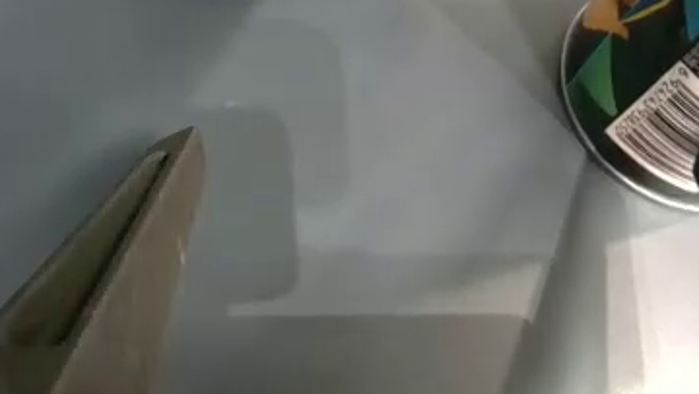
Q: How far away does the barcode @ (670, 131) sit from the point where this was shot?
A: The barcode @ (670, 131) lies at roughly 124 millimeters from the camera.
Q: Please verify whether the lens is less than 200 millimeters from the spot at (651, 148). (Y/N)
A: Y
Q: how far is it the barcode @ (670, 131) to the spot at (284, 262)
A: As the crow flies, the barcode @ (670, 131) to the spot at (284, 262) is 86 millimeters.
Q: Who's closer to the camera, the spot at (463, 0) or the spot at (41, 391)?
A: Between the spot at (463, 0) and the spot at (41, 391), the one closer to the camera is the spot at (41, 391).
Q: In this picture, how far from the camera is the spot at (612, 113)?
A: The camera is separated from the spot at (612, 113) by 136 millimeters.
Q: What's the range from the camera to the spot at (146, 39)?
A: In camera coordinates, the spot at (146, 39) has a depth of 160 millimeters.
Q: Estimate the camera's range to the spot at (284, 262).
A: From where the picture was taken, the spot at (284, 262) is about 143 millimeters away.
